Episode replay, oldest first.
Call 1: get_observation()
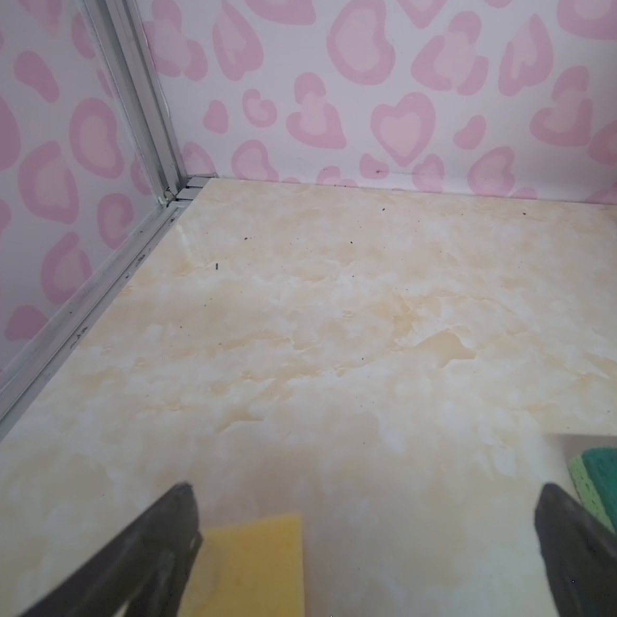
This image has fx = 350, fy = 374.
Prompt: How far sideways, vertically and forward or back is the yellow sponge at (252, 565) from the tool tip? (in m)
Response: 0.045 meters left / 0.072 meters down / 0.025 meters forward

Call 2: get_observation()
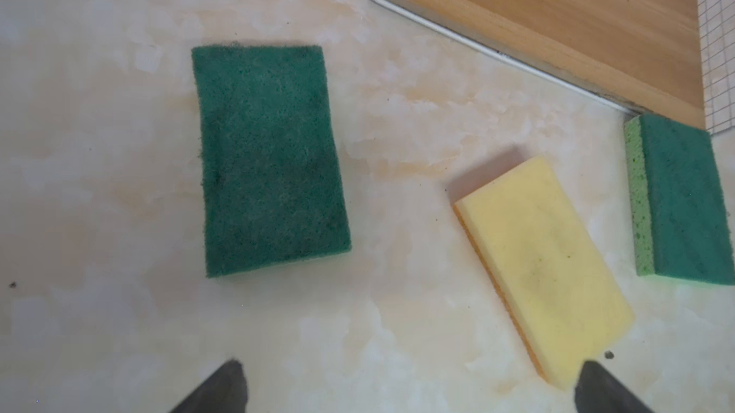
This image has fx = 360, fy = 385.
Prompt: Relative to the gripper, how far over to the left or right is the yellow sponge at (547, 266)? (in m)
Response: 0.088 meters right

